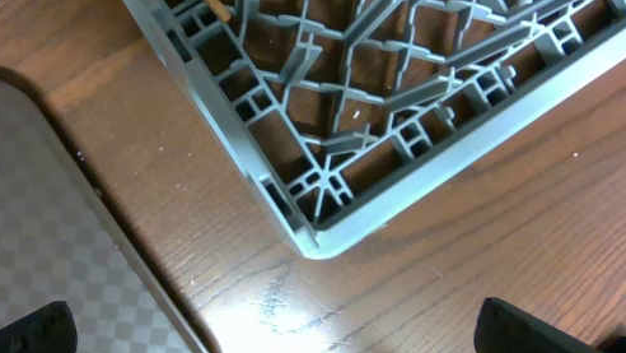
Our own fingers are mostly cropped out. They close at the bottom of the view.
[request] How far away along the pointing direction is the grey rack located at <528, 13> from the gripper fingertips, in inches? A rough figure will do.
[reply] approx. 10in
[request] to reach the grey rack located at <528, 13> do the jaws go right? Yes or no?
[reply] yes
